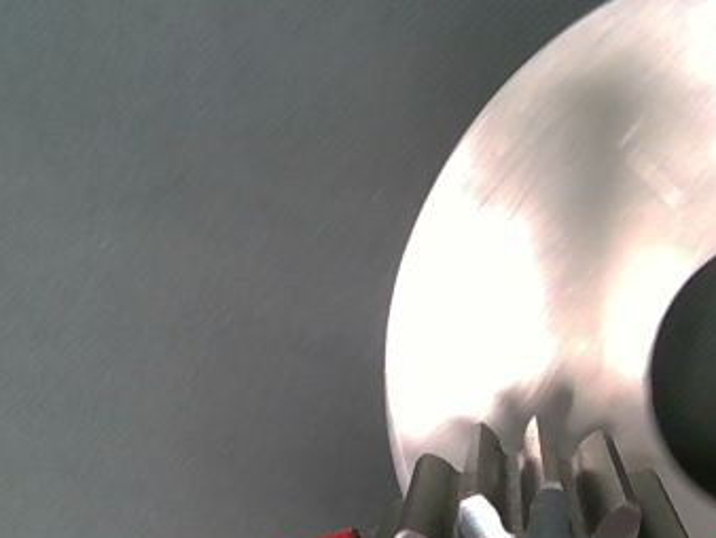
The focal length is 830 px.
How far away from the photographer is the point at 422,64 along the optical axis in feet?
0.459

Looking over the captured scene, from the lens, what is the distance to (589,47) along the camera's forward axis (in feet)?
0.420

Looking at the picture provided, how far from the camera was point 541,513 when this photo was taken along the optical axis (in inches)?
3.20

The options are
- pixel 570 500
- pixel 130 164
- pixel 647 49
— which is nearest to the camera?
pixel 570 500

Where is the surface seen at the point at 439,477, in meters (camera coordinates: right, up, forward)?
(0.010, -0.025, 0.097)

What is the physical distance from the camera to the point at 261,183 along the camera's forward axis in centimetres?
14.4

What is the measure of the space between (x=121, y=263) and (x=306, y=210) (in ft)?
0.109

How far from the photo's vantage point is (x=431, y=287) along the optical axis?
0.132 m

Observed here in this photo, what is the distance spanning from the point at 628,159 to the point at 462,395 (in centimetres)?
4.5

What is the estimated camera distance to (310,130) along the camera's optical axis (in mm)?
143

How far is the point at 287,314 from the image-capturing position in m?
0.144

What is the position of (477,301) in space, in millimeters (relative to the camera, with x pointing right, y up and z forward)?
(19, -5, 131)

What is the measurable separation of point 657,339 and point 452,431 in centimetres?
3.8

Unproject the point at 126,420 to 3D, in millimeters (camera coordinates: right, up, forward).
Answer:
(-41, -27, 149)

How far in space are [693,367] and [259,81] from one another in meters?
0.087

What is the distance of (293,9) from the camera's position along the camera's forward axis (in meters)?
0.142

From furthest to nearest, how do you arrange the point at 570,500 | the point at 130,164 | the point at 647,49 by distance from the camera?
the point at 130,164, the point at 647,49, the point at 570,500

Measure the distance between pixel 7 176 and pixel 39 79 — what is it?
0.057 feet

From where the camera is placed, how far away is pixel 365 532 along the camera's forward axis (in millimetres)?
141

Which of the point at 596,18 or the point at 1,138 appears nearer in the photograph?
the point at 596,18

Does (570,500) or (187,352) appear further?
(187,352)
